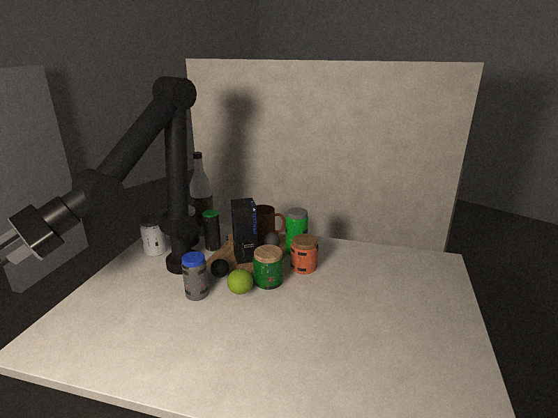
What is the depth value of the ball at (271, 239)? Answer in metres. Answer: Seen from the camera, the ball at (271, 239) lies at a depth of 1.228 metres.
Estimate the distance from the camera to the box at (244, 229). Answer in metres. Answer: The box at (244, 229) appears at a camera distance of 1.131 metres.
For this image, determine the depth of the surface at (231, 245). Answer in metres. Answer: The estimated depth of the surface at (231, 245) from the camera is 1.259 metres.
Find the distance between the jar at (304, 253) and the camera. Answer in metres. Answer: From the viewpoint of this photo, the jar at (304, 253) is 1.091 metres away.
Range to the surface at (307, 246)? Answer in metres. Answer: From where the picture was taken, the surface at (307, 246) is about 1.085 metres away.
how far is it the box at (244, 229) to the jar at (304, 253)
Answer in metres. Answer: distance from the box at (244, 229) to the jar at (304, 253) is roughly 0.197 metres
